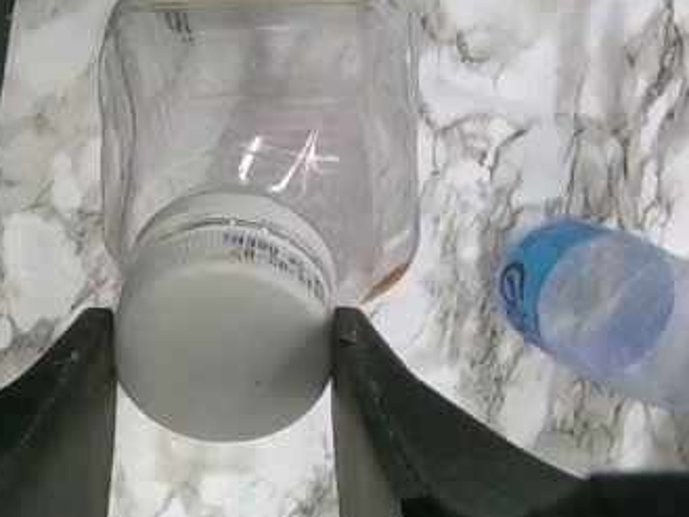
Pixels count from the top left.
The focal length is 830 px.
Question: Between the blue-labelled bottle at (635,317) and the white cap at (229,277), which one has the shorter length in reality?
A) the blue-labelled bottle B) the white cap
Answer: B) the white cap

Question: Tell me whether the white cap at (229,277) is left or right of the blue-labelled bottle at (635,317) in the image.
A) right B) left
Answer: B) left

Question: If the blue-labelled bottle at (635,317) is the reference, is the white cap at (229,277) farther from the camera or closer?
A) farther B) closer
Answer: B) closer

